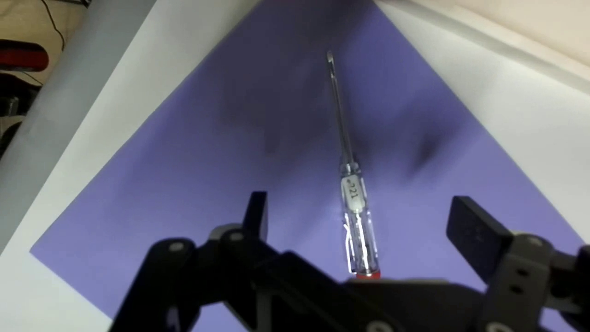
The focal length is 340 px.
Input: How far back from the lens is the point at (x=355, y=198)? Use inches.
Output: 7.9 in
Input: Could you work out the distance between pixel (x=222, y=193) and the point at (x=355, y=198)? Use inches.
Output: 3.2 in
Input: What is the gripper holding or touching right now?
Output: The gripper doesn't appear to be holding anything; its fingers are open.
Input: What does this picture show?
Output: A screwdriver with a clear handle lies on a purple sheet over a white surface, with a black robot gripper at the bottom of the view.
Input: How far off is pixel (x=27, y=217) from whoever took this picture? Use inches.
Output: 8.5 in
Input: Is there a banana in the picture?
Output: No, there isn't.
